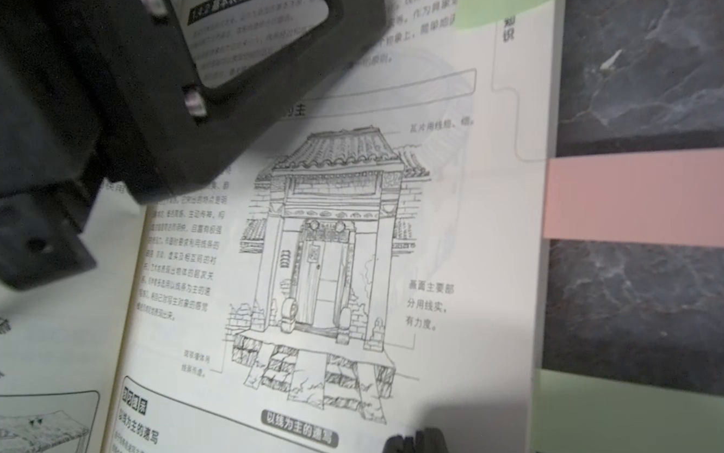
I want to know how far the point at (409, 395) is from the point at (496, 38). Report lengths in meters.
0.101 meters.
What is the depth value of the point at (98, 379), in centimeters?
17.4 centimeters.
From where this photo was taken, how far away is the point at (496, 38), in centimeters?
10.7 centimeters.
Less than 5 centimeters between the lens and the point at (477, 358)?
Nope.
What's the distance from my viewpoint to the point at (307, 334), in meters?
0.125 meters.
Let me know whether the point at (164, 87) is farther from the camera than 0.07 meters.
Yep.
